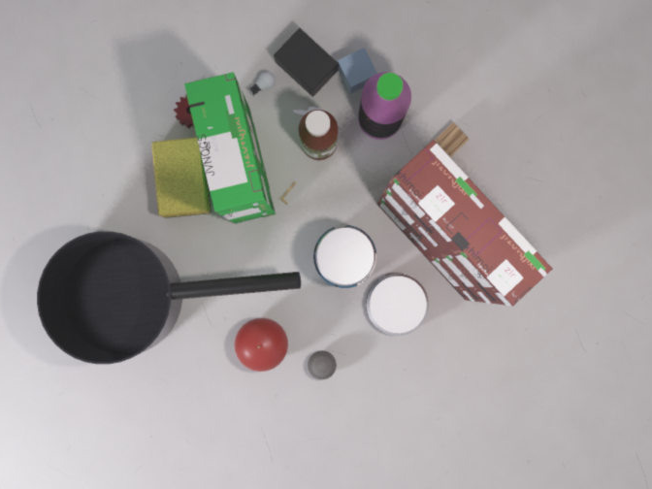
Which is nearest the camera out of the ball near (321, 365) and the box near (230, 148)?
The box
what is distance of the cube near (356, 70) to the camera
42.9 inches
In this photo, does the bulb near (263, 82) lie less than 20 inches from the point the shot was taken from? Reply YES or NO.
NO
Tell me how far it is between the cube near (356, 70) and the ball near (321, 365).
15.9 inches
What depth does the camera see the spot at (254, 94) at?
44.1 inches
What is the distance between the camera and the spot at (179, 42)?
44.6 inches
